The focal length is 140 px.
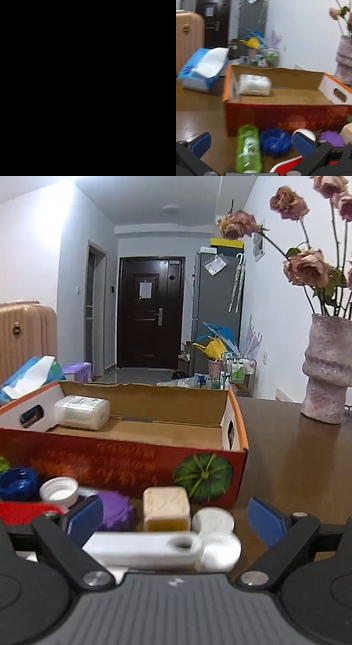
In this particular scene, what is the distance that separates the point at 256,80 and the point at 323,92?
247 millimetres

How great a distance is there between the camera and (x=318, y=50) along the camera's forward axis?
1.232 m

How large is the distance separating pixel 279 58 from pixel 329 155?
2.108 metres

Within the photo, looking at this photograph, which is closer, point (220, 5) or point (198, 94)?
point (198, 94)

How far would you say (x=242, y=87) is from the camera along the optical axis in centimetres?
37.3

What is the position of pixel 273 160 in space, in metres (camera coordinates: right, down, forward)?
(0.016, 0.112, 0.200)

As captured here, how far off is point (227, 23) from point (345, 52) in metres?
4.420

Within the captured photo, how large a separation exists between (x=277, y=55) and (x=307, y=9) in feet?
2.996

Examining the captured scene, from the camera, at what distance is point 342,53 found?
2.013ft

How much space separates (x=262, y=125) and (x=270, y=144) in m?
0.039

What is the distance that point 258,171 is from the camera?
155 mm

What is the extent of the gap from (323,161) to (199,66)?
1.255 feet

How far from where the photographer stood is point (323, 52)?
115.9 centimetres

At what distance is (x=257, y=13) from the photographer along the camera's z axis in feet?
9.031

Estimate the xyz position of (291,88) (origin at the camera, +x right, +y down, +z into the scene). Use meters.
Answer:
(0.093, 0.000, 0.472)

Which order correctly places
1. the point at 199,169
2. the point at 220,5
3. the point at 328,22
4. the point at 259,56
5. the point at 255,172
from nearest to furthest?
the point at 199,169 < the point at 255,172 < the point at 328,22 < the point at 259,56 < the point at 220,5

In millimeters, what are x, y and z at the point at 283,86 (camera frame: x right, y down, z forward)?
(63, -5, 463)

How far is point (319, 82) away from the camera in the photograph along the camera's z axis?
490 millimetres

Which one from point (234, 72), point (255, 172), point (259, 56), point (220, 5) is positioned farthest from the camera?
point (220, 5)

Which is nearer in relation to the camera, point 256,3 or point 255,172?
point 255,172

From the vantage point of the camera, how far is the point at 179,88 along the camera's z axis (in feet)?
1.254

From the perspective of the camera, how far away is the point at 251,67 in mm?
423

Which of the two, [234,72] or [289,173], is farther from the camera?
[234,72]
